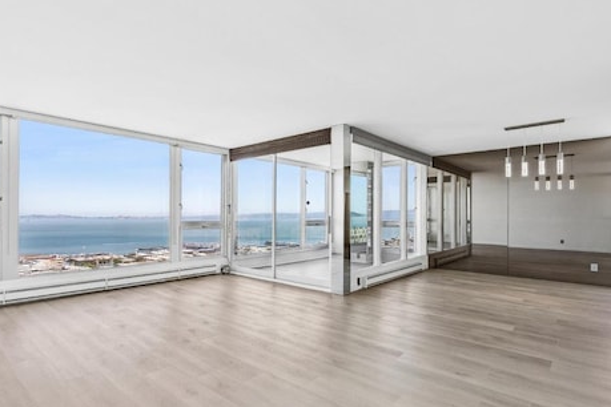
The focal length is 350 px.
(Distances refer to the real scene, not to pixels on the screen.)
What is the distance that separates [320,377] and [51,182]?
4743 mm

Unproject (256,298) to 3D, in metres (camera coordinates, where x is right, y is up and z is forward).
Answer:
(-0.74, -1.38, 4.94)

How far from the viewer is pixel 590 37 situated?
290 centimetres

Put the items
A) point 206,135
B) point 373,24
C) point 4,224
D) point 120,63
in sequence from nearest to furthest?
point 373,24
point 120,63
point 4,224
point 206,135

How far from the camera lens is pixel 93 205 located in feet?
17.7

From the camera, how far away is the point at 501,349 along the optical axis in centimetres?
326

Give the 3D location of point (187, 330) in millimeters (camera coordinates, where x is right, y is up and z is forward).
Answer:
(-1240, -1316, 3438)

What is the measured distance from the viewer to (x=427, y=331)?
369cm

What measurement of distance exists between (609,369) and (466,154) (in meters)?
5.68

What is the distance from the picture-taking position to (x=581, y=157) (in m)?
6.75

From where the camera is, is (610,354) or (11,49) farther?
(610,354)

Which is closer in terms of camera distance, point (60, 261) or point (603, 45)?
point (603, 45)

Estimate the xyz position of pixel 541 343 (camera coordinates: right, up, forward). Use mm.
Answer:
(2175, -1322, 3440)

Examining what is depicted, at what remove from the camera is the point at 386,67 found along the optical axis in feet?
11.0

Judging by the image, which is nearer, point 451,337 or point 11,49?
point 11,49

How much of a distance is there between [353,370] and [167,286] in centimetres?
389

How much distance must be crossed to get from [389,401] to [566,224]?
249 inches

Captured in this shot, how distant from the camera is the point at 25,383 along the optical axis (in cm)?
222

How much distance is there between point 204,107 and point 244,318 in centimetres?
270

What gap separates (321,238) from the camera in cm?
849

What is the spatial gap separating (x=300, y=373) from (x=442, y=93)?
10.9 ft

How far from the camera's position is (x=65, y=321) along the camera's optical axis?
3578mm

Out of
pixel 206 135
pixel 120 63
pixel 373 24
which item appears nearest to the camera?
pixel 373 24
